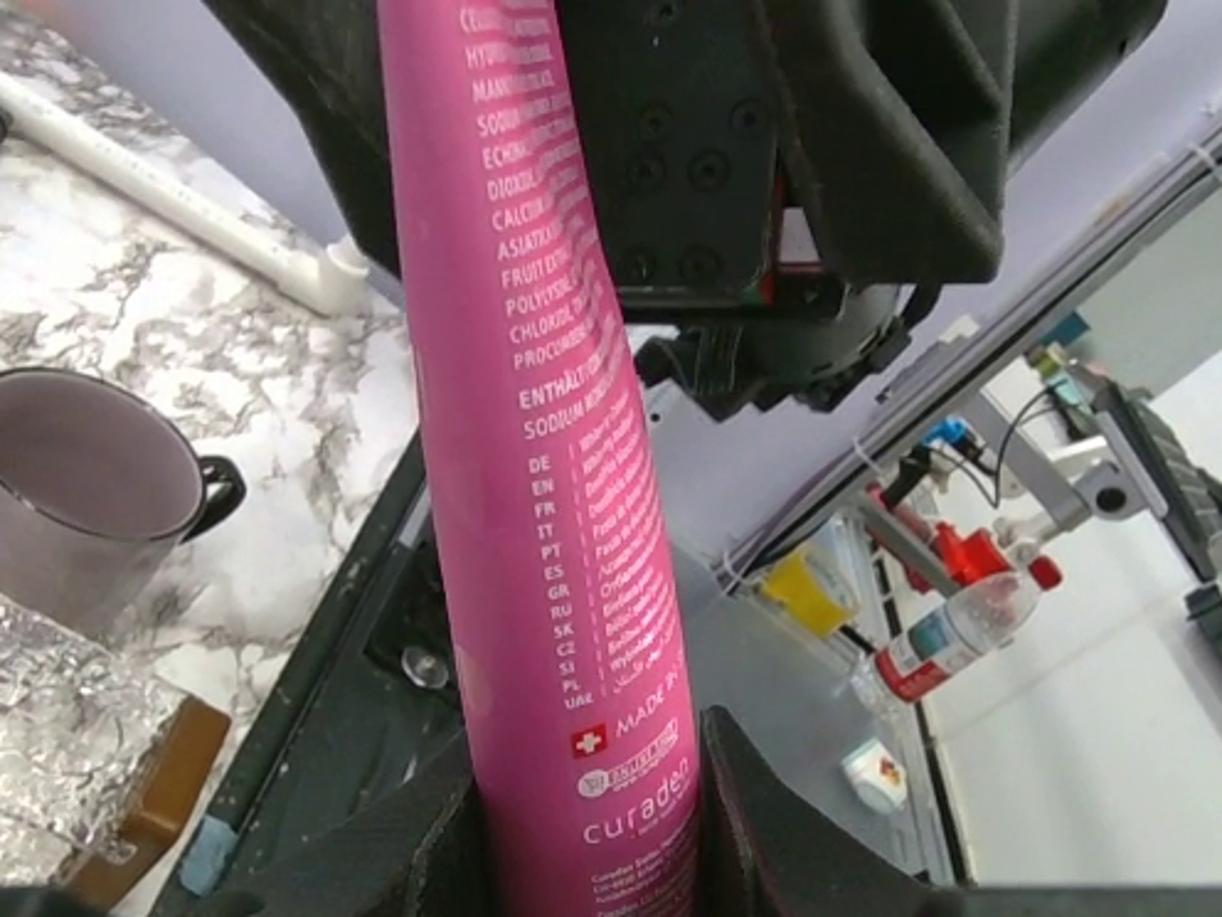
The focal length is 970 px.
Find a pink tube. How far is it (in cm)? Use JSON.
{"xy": [530, 405], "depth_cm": 9.4}
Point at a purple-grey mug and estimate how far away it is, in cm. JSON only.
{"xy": [65, 486], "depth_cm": 42.3}
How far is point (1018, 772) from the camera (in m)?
2.890
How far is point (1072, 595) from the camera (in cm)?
307.0
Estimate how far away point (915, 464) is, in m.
1.446
